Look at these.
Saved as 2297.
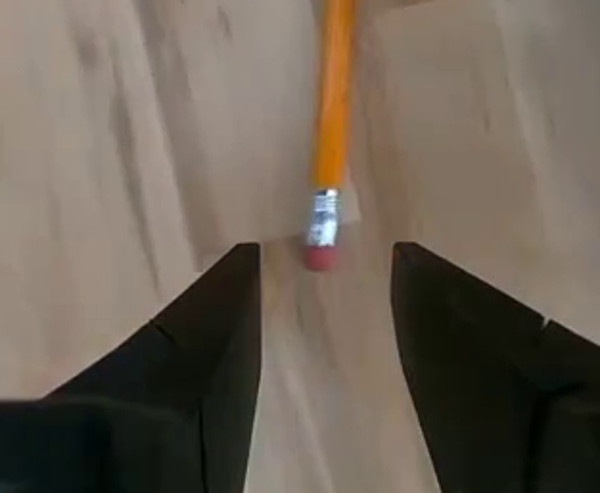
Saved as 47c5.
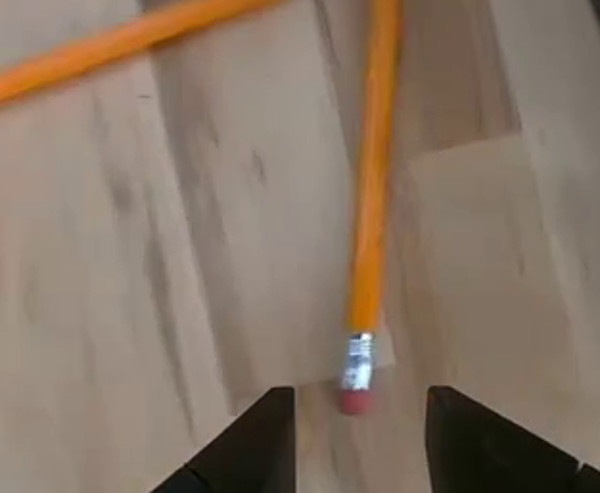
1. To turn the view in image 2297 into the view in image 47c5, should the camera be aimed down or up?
up
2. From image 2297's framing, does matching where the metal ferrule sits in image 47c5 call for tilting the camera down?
no
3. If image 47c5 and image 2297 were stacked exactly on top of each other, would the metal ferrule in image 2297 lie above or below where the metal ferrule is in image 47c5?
above
